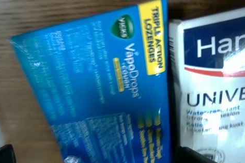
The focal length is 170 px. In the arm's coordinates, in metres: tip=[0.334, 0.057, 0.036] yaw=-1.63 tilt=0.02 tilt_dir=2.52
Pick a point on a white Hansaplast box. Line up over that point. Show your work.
White Hansaplast box: at (222, 82)
Where the gripper would land: (99, 134)
Gap right in the picture ≈ 0.062 m
Gap up in the picture ≈ 0.042 m
Picture right, in the arm's axes = (cos(yaw), sin(yaw)) = (cos(-1.63), sin(-1.63)) = (-0.059, -0.998)
Picture up, in the arm's axes = (-sin(yaw), cos(yaw)) = (0.998, -0.059)
Move = gap right · picture right + gap up · picture up = 0.062 · (-0.059, -0.998) + 0.042 · (0.998, -0.059) = (0.038, -0.064) m
Target = tip + move = (0.334, 0.057) + (0.038, -0.064) = (0.372, -0.007) m
Distance to move = √(0.038² + (-0.064)²) = 0.074 m
Lined up already (within 0.02 m)? 0.074 ≥ 0.02, so no
